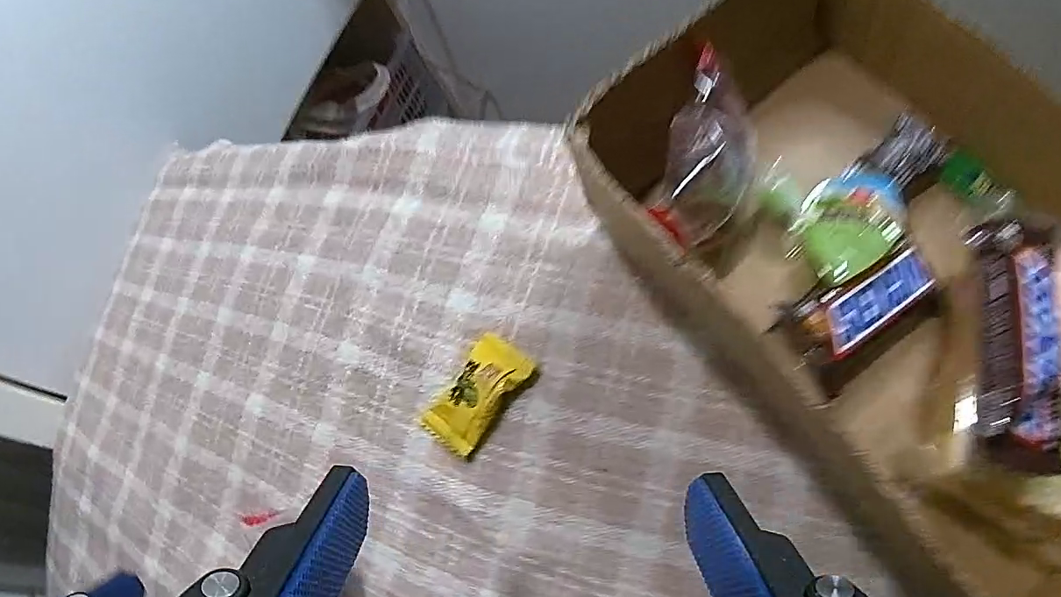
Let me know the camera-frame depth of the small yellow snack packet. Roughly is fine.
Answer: 0.21 m
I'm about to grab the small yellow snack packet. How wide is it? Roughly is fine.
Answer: 0.02 m
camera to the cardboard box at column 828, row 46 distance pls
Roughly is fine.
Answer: 0.21 m
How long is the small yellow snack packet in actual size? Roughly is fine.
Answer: 0.05 m
